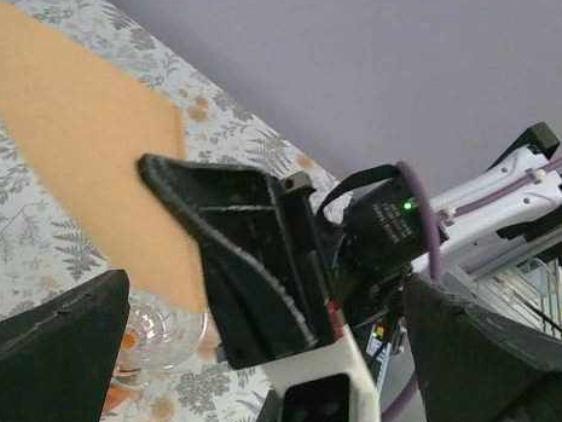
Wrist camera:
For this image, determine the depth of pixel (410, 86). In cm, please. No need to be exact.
Somewhere near 87 cm.

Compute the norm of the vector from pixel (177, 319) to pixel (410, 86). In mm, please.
Around 617 mm.

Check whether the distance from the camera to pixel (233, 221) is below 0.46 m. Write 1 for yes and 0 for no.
1

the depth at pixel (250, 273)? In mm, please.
That's 231 mm.

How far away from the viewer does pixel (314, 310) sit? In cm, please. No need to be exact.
I'd say 24 cm.

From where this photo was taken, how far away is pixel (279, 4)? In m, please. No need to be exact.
Approximately 0.86 m.

